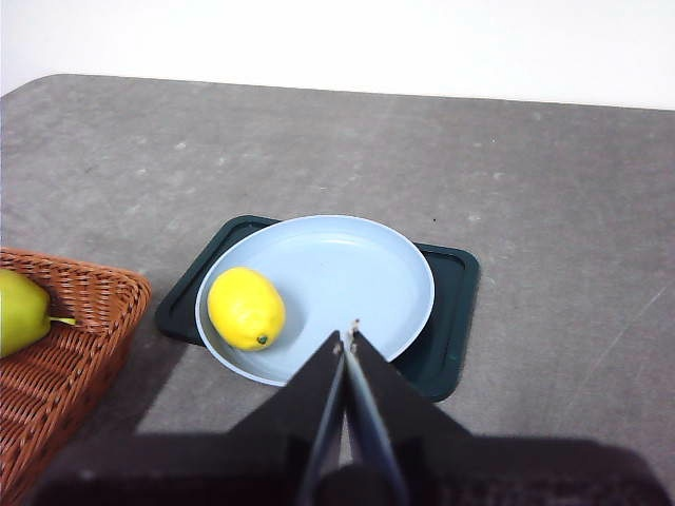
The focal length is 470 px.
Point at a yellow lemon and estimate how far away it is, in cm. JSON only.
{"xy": [247, 308], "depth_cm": 35.4}
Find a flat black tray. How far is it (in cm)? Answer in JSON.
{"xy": [447, 317], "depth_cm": 40.0}
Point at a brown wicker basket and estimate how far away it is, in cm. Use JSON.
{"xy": [73, 349], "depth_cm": 40.3}
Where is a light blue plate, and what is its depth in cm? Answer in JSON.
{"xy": [348, 270], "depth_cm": 44.1}
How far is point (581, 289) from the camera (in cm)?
41.9
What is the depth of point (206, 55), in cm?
80.1
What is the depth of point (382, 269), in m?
0.435
